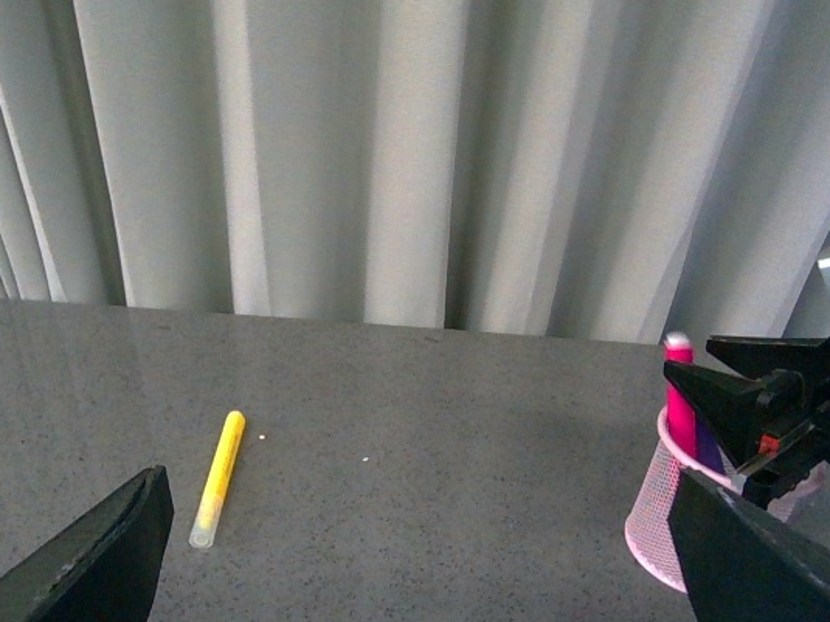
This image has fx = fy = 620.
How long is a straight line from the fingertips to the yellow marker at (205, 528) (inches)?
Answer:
13.2
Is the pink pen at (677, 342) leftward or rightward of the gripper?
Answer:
right
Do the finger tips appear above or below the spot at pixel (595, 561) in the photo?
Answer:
above
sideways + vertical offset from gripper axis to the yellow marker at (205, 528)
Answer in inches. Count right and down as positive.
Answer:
-4.3, 9.0
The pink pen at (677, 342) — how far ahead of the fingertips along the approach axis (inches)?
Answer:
9.5
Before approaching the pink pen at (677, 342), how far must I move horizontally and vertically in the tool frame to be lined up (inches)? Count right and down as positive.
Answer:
7.0, 4.0
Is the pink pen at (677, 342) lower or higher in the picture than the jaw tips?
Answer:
higher
